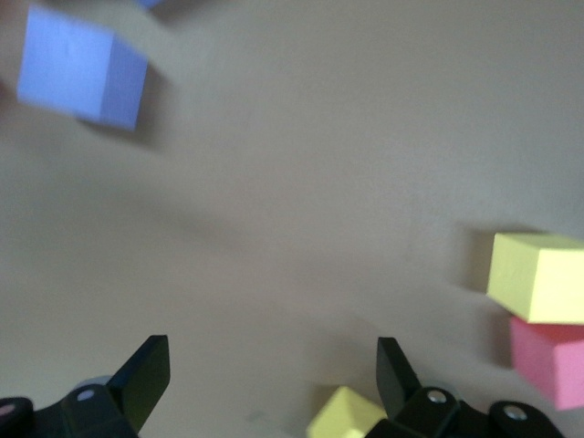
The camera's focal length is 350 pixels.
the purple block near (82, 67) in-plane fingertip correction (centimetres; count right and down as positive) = -14, -16
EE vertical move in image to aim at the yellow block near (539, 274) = up
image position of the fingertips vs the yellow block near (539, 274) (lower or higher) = lower
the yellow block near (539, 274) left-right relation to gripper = right
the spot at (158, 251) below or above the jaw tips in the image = above
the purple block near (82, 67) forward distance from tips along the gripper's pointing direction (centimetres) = 10
